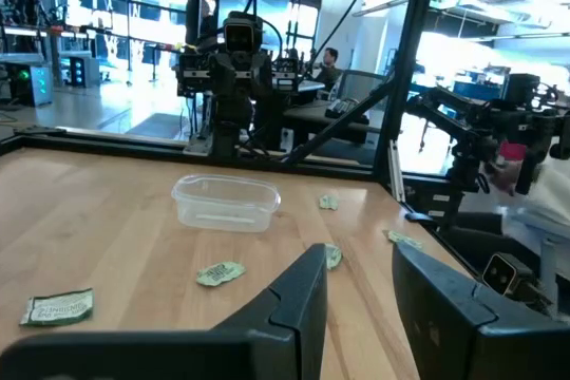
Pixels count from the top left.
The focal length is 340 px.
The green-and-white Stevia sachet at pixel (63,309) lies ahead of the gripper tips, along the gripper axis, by 14.3 cm.
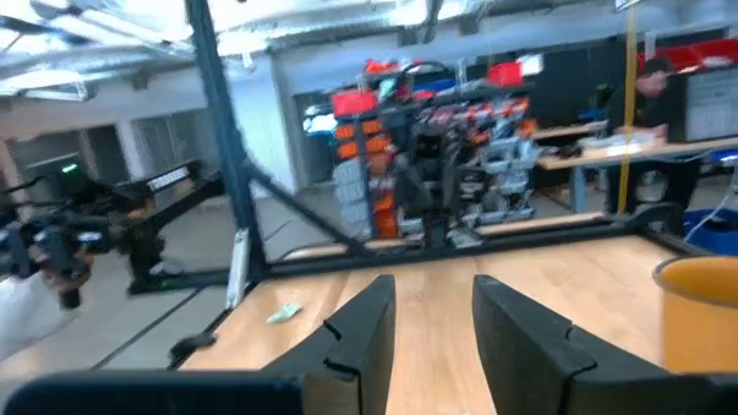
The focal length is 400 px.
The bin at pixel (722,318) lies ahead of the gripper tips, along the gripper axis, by 15.7 cm.
